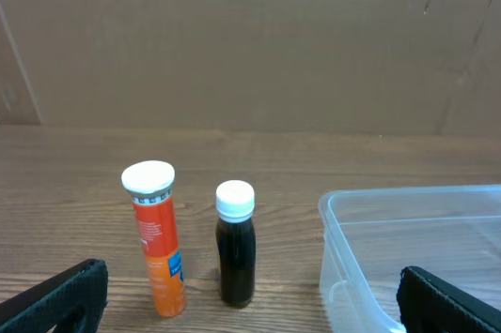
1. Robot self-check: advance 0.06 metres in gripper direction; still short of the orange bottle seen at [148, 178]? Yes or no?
yes
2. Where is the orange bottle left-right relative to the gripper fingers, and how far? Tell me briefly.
Should be 0.067 metres left.
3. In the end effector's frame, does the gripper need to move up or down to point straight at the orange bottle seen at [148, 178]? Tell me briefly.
Move down.
